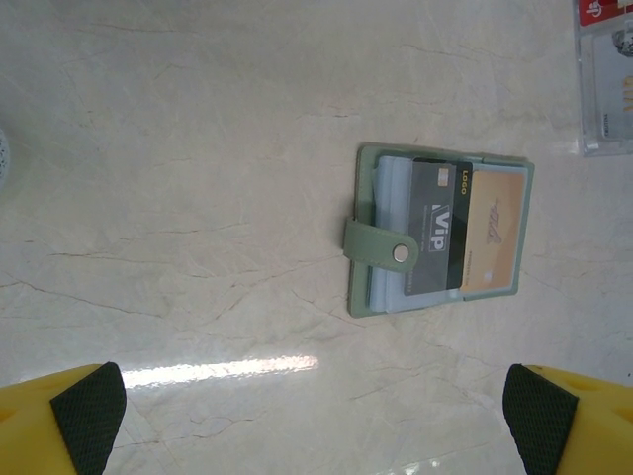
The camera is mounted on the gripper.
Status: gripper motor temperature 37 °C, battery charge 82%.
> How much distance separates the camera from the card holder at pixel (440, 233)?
9.9 in.
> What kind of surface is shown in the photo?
It is a shiny, pale, marble-patterned surface with thin brownish veins.
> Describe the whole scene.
A green card holder with a snap strap lies on a glossy, marble-patterned surface, with several cards showing. A clear item with a red part is partly visible at the top right, and a bit of a white object shows at the left edge. Two yellow and black gripper fingers reach in from the bottom corners.
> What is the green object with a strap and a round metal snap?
A card holder
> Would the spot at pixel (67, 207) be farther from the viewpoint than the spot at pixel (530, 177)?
No.
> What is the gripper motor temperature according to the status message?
37 °C
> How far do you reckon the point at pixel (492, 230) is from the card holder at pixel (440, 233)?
2.2 in.
